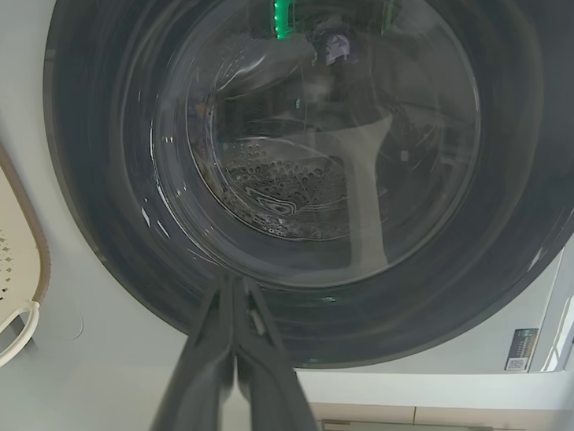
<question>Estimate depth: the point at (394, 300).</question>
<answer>~42.2 cm</answer>
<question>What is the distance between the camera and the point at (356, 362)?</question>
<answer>~41.3 cm</answer>
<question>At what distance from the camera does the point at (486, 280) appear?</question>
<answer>~40.6 cm</answer>
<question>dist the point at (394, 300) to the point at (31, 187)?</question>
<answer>~42.9 cm</answer>
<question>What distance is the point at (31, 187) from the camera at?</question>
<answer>~41.6 cm</answer>
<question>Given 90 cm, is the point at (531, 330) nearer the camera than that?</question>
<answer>yep</answer>
